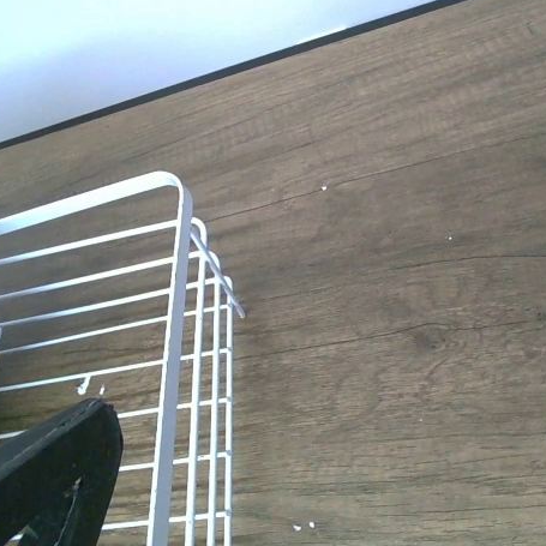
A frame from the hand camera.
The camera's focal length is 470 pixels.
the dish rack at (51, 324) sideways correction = Left 225 millimetres.
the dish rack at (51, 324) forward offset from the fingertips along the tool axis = 238 millimetres.
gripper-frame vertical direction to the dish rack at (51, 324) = Down.
